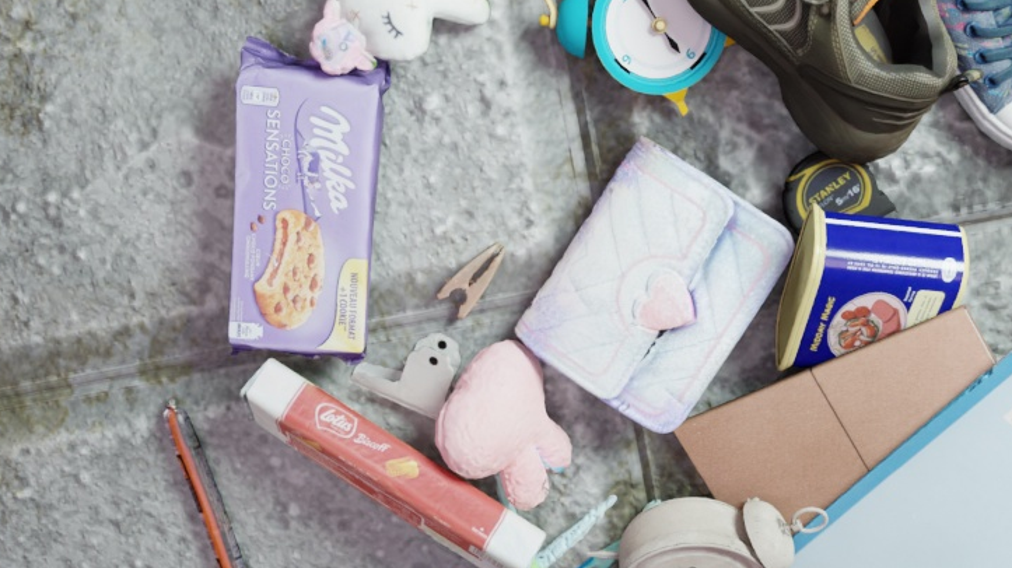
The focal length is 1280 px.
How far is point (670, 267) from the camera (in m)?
0.798
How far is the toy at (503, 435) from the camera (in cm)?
85.9
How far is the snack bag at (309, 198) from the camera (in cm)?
85.0
